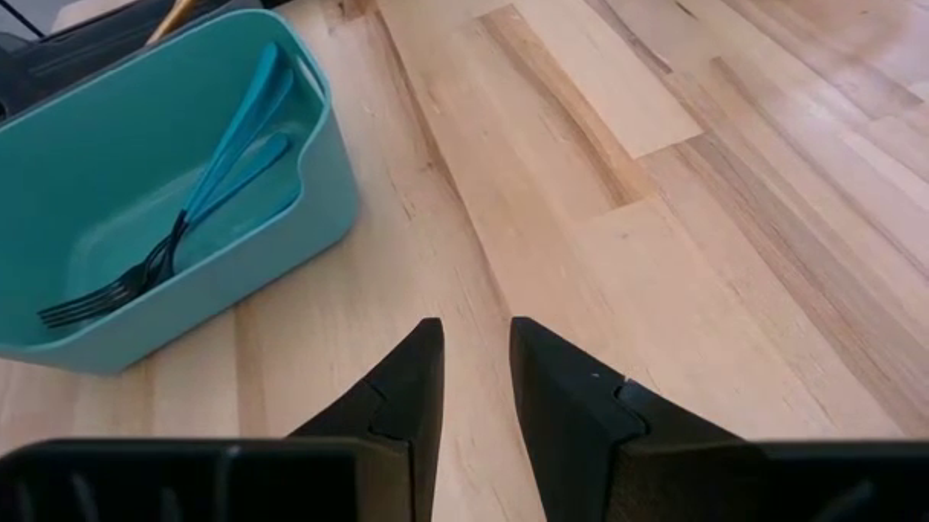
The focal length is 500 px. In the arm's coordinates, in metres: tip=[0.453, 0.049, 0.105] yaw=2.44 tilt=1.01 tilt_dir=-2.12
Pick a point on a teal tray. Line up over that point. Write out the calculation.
Teal tray: at (71, 185)
Spot straight below the gripper: (528, 457)
Gap right in the picture ≈ -0.258 m
Gap up in the picture ≈ 0.159 m
Picture right, in the arm's axes = (cos(yaw), sin(yaw)) = (cos(2.44), sin(2.44)) = (-0.764, 0.645)
Picture up, in the arm's axes = (-sin(yaw), cos(yaw)) = (-0.645, -0.764)
Move = gap right × picture right + gap up × picture up = -0.258 × (-0.764, 0.645) + 0.159 × (-0.645, -0.764) = (0.095, -0.288) m
New position = tip + move = (0.453, 0.049) + (0.095, -0.288) = (0.548, -0.239) m
Distance to move = √(0.095² + (-0.288)²) = 0.303 m
Lined up before the move (within 0.02 m)? 0.303 ≥ 0.02, so no
